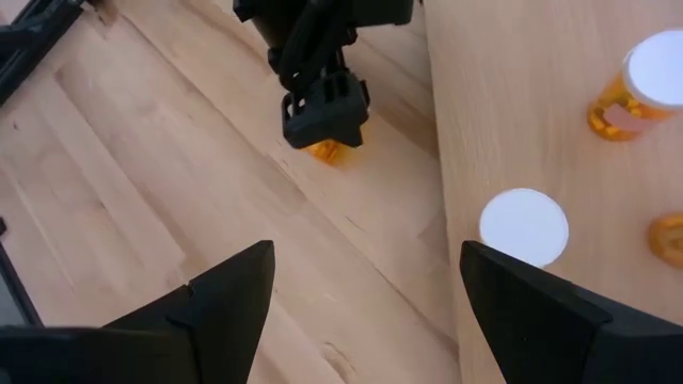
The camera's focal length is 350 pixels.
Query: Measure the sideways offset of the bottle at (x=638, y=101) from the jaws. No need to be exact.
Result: 161 mm to the right
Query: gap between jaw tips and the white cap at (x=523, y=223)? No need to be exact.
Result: ~123 mm
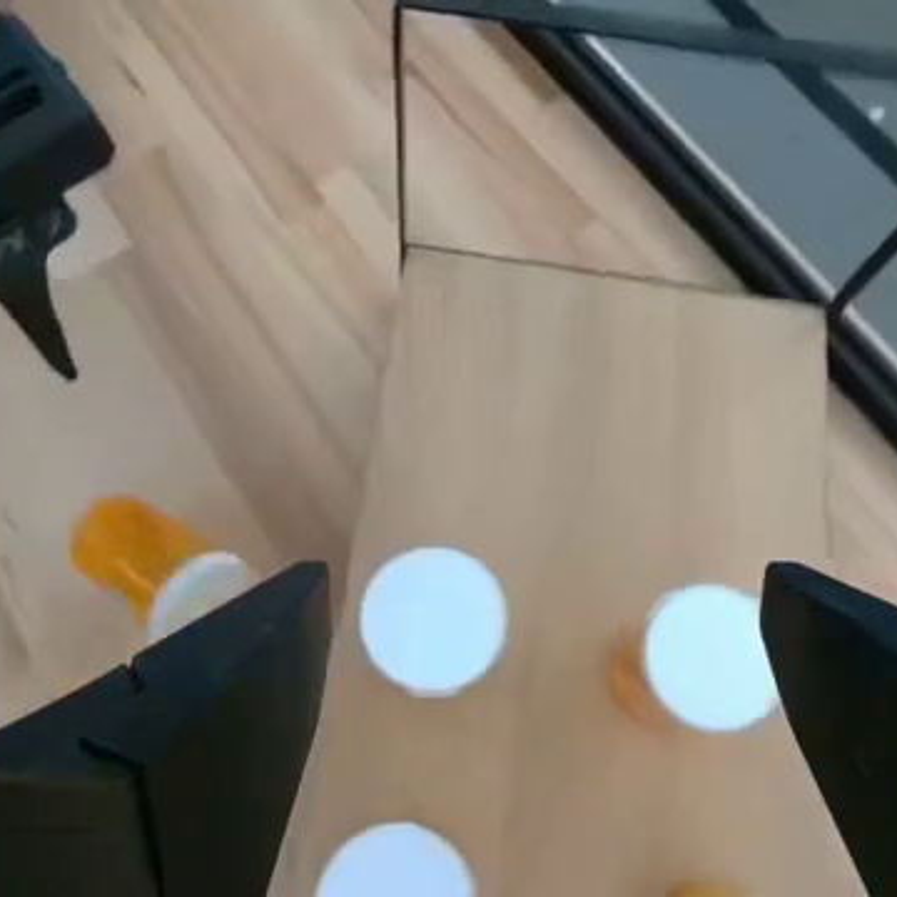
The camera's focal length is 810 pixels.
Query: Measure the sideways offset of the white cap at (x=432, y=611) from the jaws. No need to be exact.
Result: 24 mm to the left
